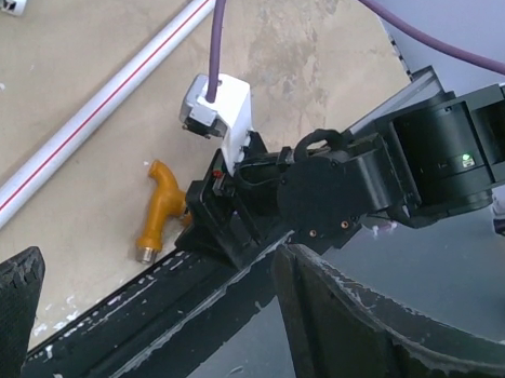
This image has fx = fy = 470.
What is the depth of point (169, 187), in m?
0.49
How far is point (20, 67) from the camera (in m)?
0.46
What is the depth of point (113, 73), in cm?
51.3
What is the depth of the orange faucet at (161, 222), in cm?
49.7
